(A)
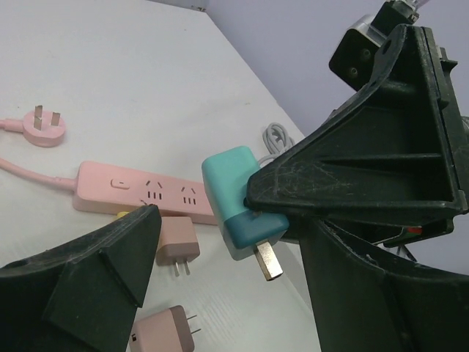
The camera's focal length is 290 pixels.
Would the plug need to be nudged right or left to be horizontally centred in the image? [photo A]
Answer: right
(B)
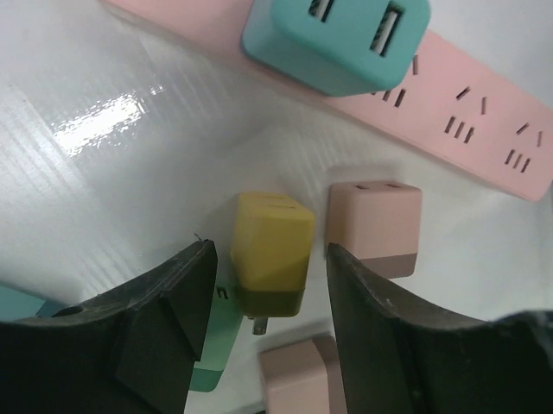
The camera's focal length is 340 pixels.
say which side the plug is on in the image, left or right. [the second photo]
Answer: right
